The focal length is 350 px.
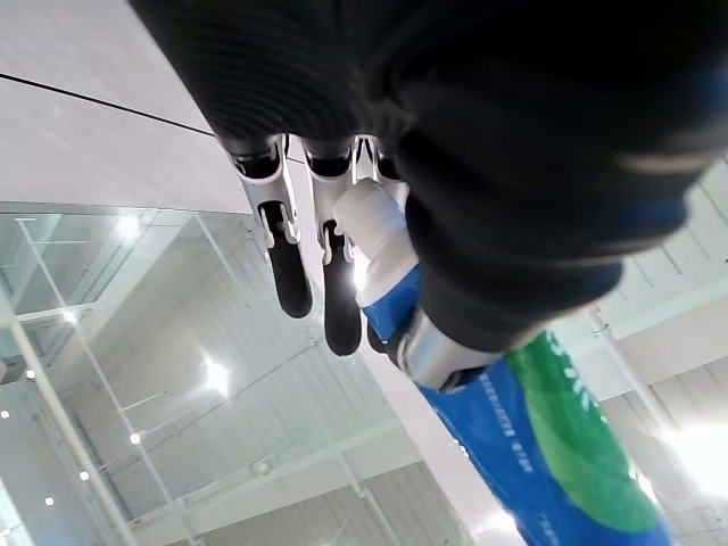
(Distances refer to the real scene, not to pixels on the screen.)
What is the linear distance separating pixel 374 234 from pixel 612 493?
3.92 inches

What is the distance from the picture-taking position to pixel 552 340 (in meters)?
0.101

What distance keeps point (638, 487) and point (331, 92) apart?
13.6 centimetres

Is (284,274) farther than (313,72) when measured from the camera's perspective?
Yes

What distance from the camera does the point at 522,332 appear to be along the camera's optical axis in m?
0.073

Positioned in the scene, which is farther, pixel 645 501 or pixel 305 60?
pixel 645 501

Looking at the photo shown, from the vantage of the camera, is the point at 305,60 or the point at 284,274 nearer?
the point at 305,60

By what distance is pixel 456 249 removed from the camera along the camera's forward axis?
0.216 ft

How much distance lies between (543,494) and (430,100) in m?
0.102

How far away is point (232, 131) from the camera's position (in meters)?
0.091

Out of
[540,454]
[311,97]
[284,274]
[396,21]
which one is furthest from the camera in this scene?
[284,274]

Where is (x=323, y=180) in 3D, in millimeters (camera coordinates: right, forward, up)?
(-18, 132, 42)

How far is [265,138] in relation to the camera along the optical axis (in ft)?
0.313

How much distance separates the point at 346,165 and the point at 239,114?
0.173 ft

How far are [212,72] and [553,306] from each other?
0.077m

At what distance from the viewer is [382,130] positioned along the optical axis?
0.073m

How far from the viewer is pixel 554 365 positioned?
0.326ft

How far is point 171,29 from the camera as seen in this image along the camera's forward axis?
2.41 inches

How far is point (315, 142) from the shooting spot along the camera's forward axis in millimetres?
106

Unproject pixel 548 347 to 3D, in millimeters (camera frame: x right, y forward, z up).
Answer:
(49, 99, -15)

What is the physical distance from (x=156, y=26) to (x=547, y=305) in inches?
3.38

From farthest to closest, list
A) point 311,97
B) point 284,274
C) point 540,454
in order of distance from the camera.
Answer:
point 284,274 > point 540,454 > point 311,97

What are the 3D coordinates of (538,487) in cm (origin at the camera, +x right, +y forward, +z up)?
(4.6, 9.9, -5.3)
